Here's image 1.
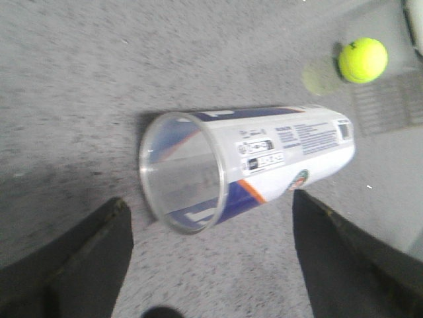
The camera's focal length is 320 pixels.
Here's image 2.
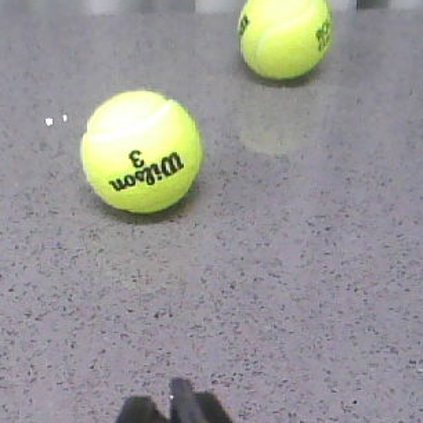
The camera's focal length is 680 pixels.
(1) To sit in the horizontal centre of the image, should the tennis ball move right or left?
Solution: right
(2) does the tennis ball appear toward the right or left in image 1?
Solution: right
